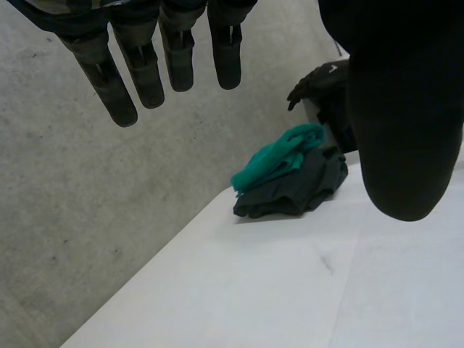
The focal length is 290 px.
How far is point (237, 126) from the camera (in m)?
1.167
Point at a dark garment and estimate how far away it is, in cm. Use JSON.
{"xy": [293, 193], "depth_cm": 53.2}
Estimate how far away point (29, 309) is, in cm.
54.7
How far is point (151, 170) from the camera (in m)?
0.819
